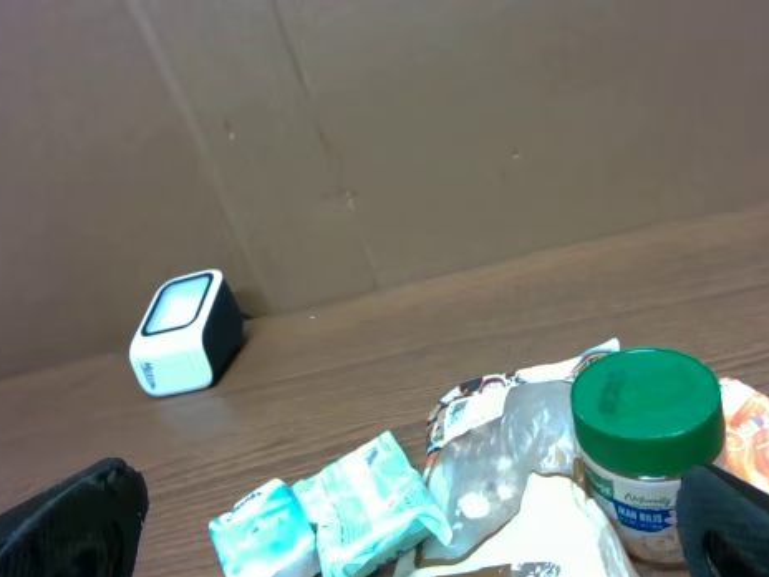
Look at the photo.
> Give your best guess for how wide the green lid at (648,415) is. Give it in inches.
2.4 in
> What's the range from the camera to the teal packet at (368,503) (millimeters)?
316 mm
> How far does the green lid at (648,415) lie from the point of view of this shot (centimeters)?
23.1 cm
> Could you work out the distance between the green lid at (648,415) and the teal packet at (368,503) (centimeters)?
17.0 cm
